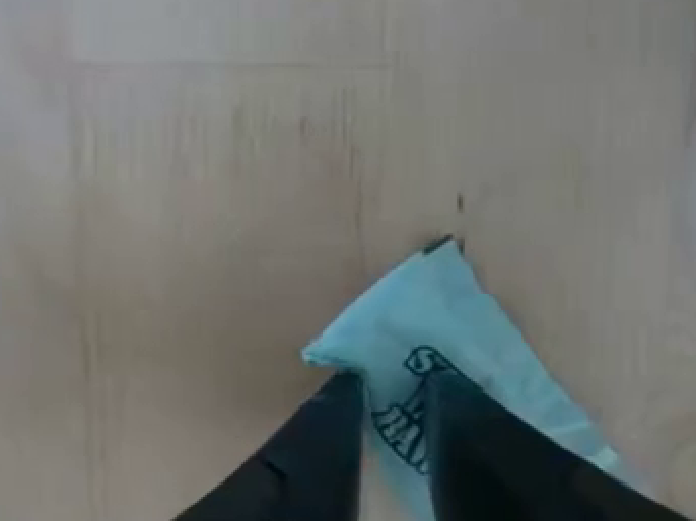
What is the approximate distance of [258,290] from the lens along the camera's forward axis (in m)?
0.101

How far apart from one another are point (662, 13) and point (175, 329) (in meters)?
0.087

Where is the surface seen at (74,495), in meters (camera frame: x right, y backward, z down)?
(-0.045, -0.103, 0.038)

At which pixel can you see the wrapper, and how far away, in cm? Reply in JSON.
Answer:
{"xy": [398, 404], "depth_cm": 10.6}

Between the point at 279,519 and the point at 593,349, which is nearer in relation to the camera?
the point at 279,519

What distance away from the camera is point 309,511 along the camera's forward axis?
0.062 meters

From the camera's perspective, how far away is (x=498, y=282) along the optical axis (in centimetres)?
10.4

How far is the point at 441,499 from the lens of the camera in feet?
0.304

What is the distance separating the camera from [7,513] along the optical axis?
0.102 m

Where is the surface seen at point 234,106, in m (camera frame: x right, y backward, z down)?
(-0.017, -0.097, -0.023)

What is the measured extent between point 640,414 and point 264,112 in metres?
0.078

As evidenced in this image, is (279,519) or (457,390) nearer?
(279,519)

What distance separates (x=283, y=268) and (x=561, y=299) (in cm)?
4.4

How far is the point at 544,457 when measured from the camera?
0.246 ft

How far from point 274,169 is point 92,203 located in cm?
2.8

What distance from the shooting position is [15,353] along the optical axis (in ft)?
0.325

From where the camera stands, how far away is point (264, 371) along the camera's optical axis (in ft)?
0.338
